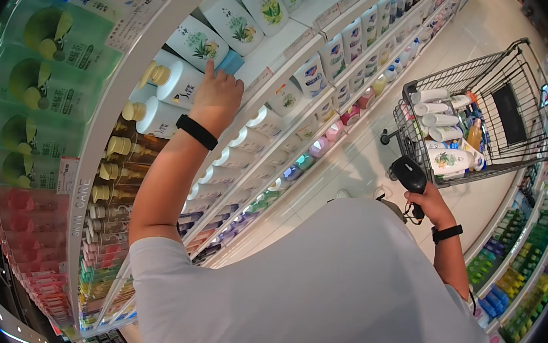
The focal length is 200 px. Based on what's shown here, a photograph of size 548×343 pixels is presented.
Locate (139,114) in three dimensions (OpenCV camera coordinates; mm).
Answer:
(-244, -105, 302)

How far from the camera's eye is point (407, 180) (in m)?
0.392

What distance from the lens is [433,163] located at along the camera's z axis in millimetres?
513

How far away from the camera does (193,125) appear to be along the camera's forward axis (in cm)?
29.8

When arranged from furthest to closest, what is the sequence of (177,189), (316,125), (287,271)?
(316,125), (177,189), (287,271)

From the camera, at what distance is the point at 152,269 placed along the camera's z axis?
20.2 centimetres

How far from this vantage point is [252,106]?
1.500 feet

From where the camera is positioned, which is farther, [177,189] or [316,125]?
[316,125]

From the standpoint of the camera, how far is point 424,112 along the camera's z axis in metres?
0.548

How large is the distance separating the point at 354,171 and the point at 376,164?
16.1 centimetres

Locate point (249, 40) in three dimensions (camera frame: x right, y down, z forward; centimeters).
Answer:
(-5.8, -31.4, 41.1)

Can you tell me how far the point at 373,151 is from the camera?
48.08 inches

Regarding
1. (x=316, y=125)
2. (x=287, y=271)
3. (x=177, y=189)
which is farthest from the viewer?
(x=316, y=125)

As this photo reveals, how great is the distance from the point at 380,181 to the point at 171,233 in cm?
127.5

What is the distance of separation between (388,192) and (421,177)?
91.4 centimetres

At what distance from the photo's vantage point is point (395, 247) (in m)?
0.245

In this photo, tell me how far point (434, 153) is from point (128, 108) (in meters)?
0.840

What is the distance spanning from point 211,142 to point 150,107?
15.5cm

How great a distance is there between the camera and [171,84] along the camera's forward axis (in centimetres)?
30.1

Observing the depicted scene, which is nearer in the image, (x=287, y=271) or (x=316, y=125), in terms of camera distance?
(x=287, y=271)

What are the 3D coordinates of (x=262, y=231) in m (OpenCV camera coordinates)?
(-0.116, 0.610, 2.018)

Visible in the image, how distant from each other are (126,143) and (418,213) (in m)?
0.685
